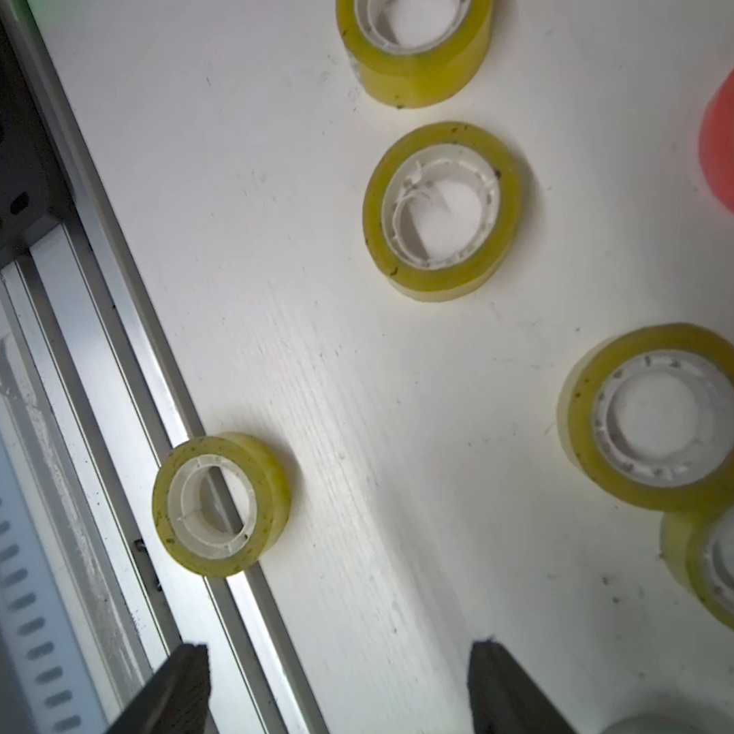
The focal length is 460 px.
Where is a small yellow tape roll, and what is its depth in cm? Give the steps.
Location: (212, 551)
Opposite edges: (153, 516), (289, 493)
Apparent size = sqrt((289 - 153)^2 + (516 - 493)^2) = 138 px
Physical size ≈ 5.1 cm
Distance from the camera = focal length * physical size / apparent size = 460 * 5.1 / 138 = 17.0 cm
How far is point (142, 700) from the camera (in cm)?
7.5
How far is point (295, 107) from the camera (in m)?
0.169
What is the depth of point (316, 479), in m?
0.172
